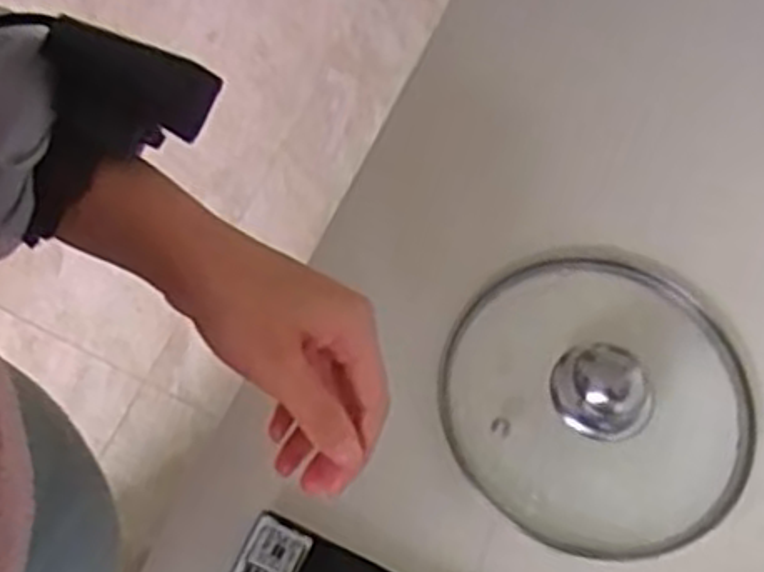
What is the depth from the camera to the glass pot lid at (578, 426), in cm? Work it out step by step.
Edge pixels: (437, 407), (755, 407)
Actual size across the line of sight ~ 17.9 cm
Size in the image = 755 - 437 = 318 px
Focal length ~ 1040 px
Distance = focal length * actual size / size in the image = 1040 * 17.9 / 318 = 58.5 cm
